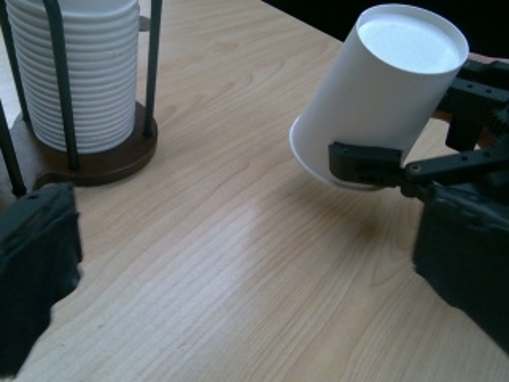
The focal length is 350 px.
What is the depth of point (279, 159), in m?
0.298
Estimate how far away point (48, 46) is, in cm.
18.9
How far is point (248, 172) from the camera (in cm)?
28.1
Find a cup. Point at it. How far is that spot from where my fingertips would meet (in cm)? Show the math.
Where the fingertips would meet: pixel (242, 210), depth ≈ 11.2 cm
Cup: pixel (400, 59), depth ≈ 17.4 cm
Ahead = object depth - fingertip depth = 17.4 - 11.2 = 6.2 cm
Right of the fingertips ≈ 8.6 cm
Down from the fingertips ≈ -7.3 cm
Total distance = √(ahead² + right² + down²) = √(6.2² + 8.6² + (-7.3)²) = 12.9 cm
